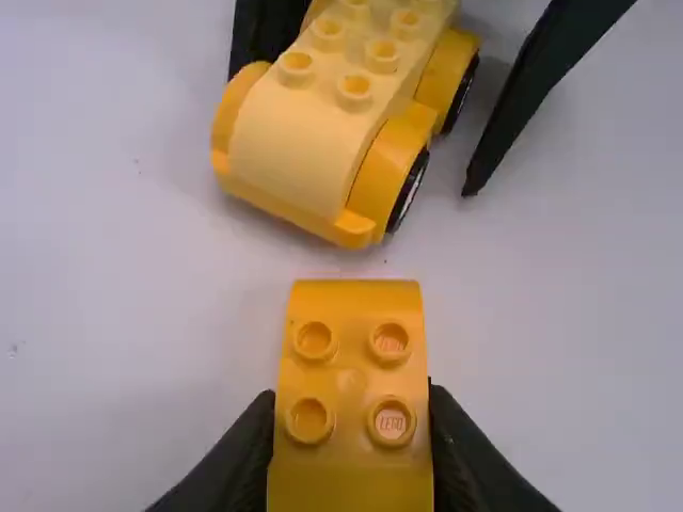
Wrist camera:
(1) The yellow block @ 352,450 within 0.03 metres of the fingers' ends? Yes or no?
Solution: Yes
